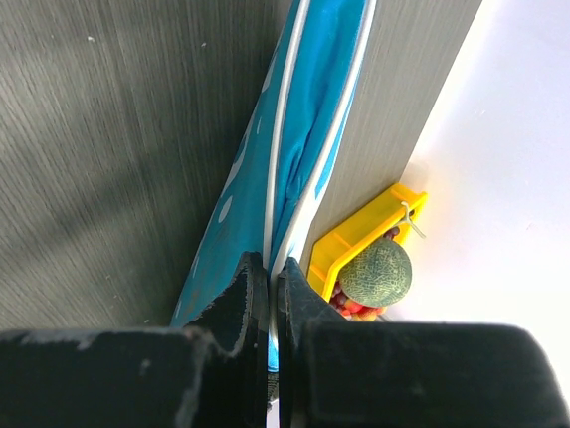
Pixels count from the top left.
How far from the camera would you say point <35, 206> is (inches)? 9.5
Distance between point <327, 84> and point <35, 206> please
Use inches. 7.9
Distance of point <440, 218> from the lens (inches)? 29.3
